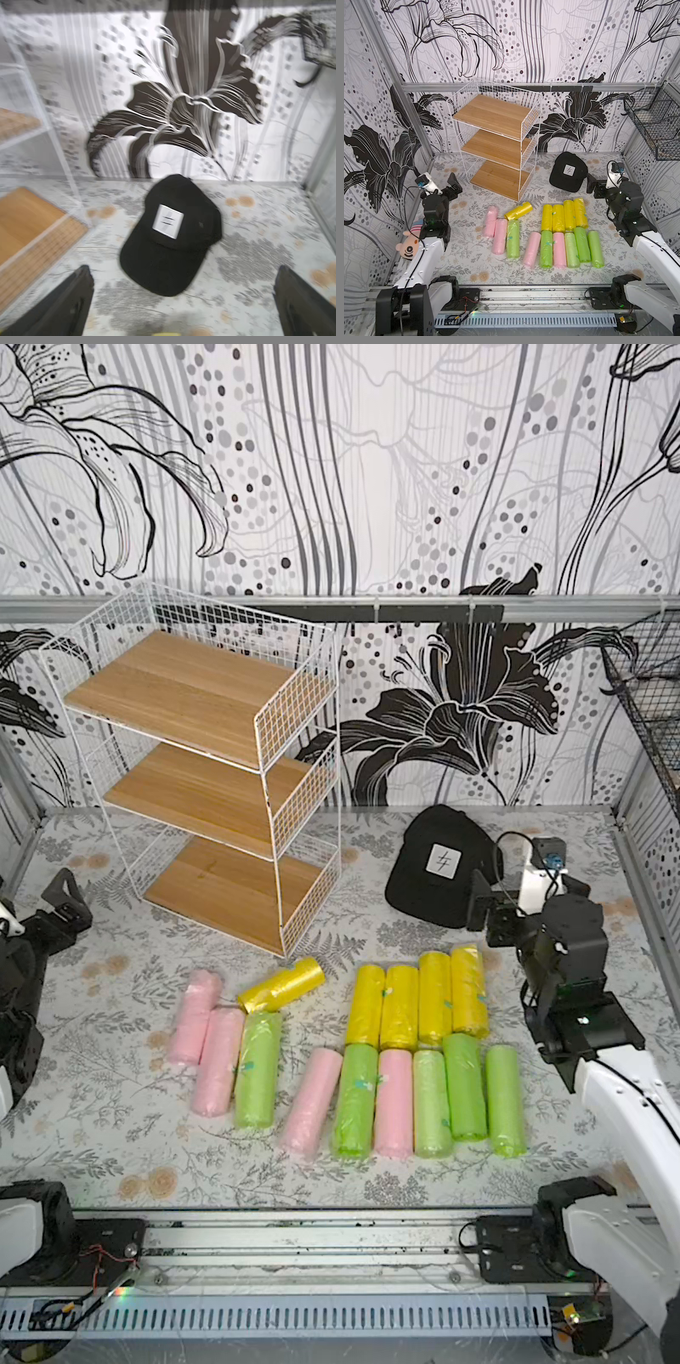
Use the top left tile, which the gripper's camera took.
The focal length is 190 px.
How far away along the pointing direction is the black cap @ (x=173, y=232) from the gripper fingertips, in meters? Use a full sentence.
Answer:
The forward offset of the black cap @ (x=173, y=232) from the gripper's fingertips along the approach axis is 0.211 meters.
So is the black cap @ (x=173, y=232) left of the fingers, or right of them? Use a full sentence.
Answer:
With respect to the fingers, the black cap @ (x=173, y=232) is located on the left.
